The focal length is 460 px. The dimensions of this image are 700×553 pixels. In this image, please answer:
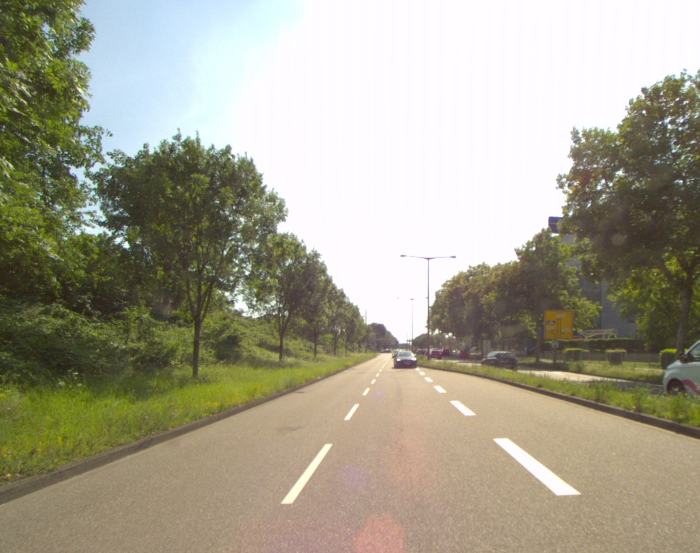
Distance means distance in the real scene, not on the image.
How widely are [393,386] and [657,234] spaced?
13.8 metres

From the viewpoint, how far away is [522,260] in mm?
45936

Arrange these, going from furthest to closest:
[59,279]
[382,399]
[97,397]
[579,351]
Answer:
1. [579,351]
2. [59,279]
3. [382,399]
4. [97,397]

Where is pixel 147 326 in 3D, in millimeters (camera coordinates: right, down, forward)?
(-9662, 2538, 22944)

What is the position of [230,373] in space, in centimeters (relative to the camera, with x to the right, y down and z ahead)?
(-581, 484, 2269)

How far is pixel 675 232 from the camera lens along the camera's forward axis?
20.3 metres

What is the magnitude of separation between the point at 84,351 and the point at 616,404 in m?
17.1

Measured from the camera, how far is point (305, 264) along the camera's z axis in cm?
3652

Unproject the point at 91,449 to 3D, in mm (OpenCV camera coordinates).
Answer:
(-4044, 2750, 7245)

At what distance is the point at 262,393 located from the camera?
50.9ft

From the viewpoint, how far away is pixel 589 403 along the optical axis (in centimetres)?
1072

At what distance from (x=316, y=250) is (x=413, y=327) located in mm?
44439

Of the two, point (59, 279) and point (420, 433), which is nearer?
point (420, 433)

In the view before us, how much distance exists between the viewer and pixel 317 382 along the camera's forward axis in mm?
24041

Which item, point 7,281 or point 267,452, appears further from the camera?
point 7,281

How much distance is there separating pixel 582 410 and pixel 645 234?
521 inches

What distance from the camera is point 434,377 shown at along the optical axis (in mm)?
25421

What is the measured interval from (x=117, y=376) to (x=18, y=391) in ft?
17.1

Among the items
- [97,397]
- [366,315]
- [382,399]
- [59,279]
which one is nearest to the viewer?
[97,397]

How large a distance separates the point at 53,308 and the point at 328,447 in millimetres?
16733

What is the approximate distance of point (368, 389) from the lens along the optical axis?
19512 millimetres

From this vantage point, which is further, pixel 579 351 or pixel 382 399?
pixel 579 351

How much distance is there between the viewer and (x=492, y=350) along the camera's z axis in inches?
2738
